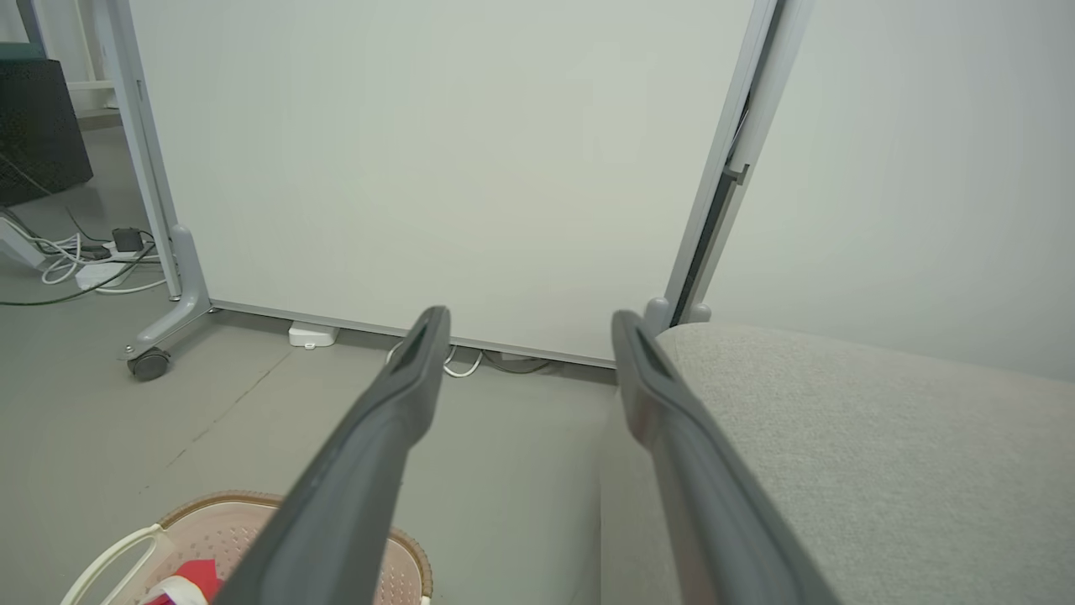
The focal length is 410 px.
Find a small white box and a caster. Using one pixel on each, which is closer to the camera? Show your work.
Small white box: at (307, 334), depth ≈ 88.9 cm
Caster: at (147, 366), depth ≈ 73.5 cm
Compare the depths: 73.5 < 88.9
Answer: caster
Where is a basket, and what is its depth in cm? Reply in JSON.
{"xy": [211, 528], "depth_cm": 42.4}
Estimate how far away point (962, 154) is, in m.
0.595
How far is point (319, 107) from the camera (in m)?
0.659
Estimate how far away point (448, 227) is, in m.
0.742
